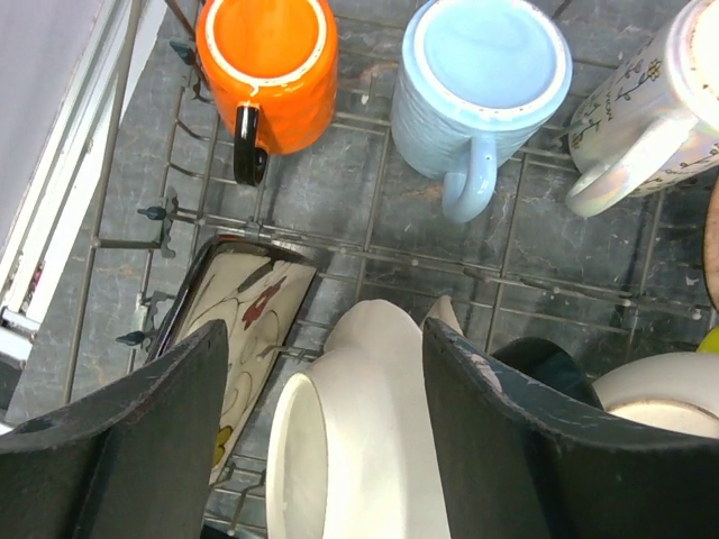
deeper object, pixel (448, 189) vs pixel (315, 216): pixel (315, 216)
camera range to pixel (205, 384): 11.7 centimeters
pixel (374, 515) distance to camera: 21.3 centimeters
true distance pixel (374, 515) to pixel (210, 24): 27.3 centimeters
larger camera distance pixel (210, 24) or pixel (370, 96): pixel (370, 96)
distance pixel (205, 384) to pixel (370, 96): 34.0 centimeters
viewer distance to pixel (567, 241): 41.8 centimeters
